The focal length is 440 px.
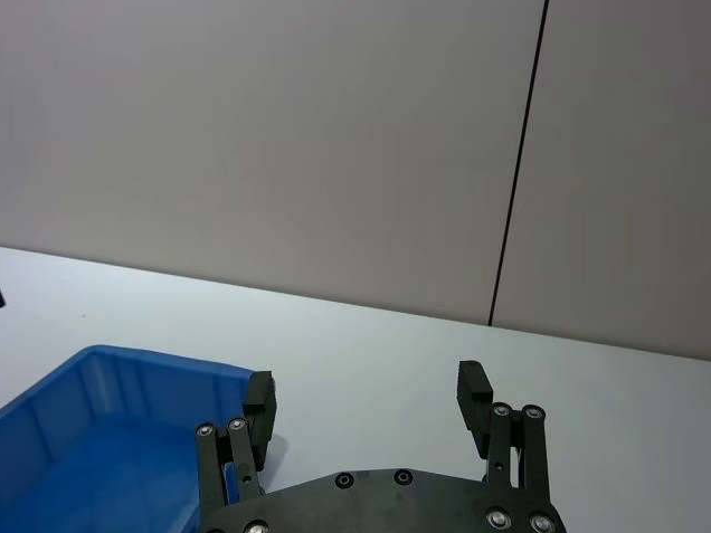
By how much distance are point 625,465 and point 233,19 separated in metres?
0.602

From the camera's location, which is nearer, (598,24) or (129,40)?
(598,24)

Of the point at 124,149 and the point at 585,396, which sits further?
the point at 124,149

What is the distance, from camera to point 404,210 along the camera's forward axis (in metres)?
0.537

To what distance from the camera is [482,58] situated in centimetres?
45.2

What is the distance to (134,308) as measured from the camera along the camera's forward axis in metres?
0.565

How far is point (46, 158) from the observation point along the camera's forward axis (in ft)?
2.084

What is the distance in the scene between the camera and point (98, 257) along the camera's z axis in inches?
27.27

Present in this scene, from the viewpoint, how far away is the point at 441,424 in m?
0.409

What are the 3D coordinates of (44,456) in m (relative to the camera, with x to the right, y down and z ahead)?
(-0.243, 0.149, 0.340)

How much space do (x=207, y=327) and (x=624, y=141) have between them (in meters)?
0.505

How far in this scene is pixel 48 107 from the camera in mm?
599

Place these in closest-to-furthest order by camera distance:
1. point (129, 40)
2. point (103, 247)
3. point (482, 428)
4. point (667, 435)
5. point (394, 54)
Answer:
point (482, 428)
point (667, 435)
point (394, 54)
point (129, 40)
point (103, 247)

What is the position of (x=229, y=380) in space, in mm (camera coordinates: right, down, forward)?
(-102, 92, 355)

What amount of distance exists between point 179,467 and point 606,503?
0.339m

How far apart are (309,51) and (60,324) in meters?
0.440

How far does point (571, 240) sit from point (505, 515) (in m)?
0.467

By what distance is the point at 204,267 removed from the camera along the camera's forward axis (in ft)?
2.128

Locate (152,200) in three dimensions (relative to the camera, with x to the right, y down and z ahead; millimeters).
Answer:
(-288, -94, 622)

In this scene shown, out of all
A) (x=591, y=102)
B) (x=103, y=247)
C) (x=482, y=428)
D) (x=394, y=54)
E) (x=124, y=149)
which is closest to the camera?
(x=482, y=428)

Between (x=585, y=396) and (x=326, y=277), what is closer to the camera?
(x=585, y=396)

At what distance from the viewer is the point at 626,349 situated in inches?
20.34

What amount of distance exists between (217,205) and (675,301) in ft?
1.885
